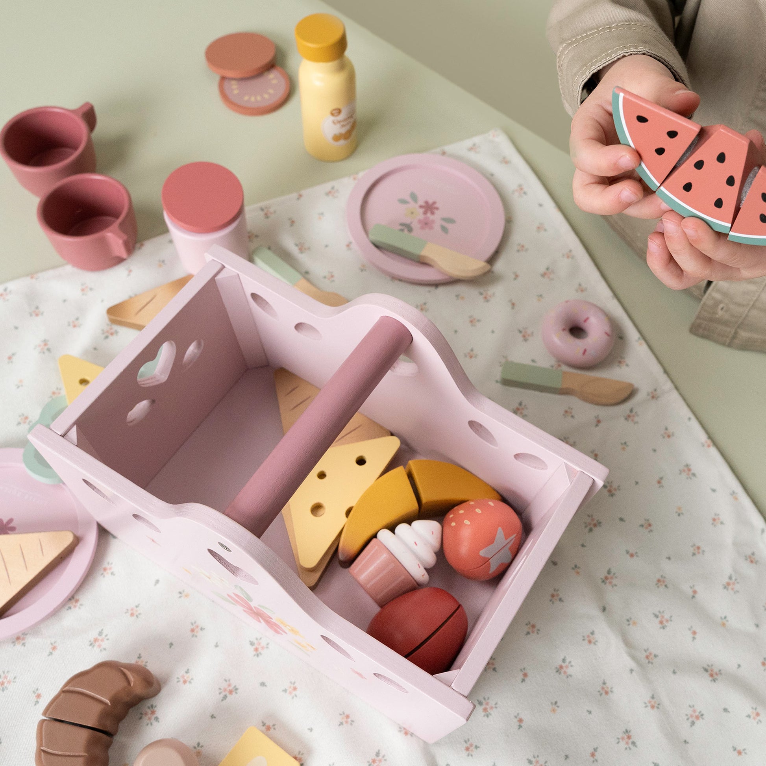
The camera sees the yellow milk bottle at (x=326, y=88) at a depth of 67 cm.
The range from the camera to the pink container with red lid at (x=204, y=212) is 63 cm.
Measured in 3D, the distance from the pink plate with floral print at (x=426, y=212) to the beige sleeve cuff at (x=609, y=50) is 17 cm.
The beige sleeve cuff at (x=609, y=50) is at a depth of 58 cm.
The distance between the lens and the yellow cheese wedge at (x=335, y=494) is 58 cm.
